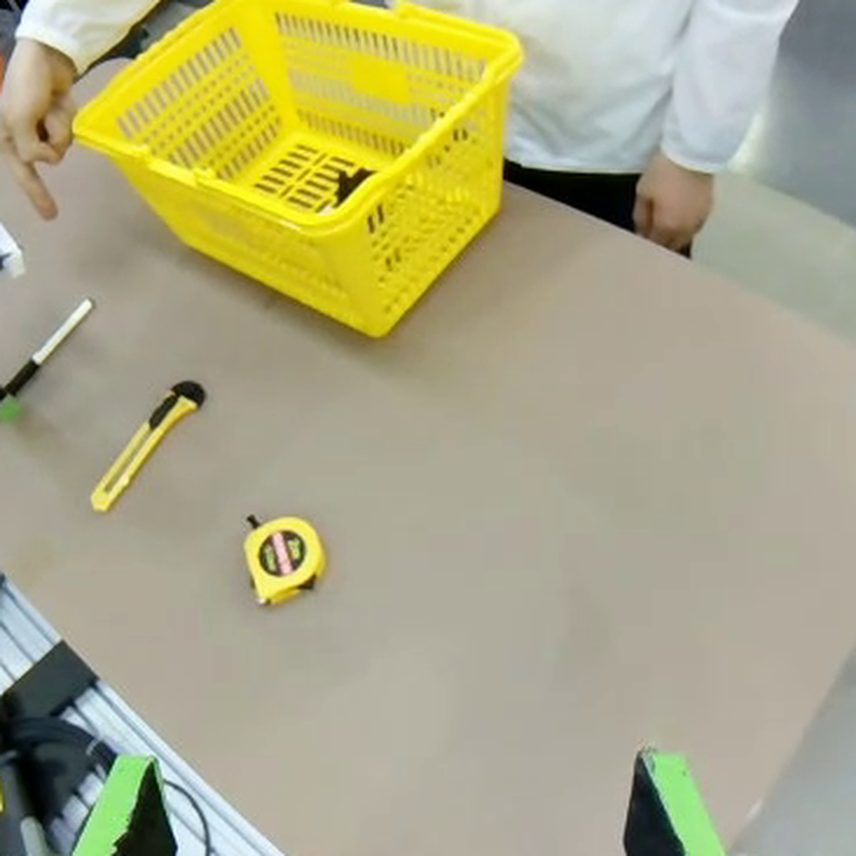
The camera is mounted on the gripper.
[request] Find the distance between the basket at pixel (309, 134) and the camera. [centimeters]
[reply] It's roughly 86.8 centimeters from the lens.
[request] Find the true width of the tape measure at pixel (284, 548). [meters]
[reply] Somewhere near 0.061 meters.
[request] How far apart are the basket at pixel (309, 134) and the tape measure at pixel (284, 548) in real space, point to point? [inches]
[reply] Best guess: 19.5 inches.
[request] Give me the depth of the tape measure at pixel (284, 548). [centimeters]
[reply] Its depth is about 64.8 centimeters.
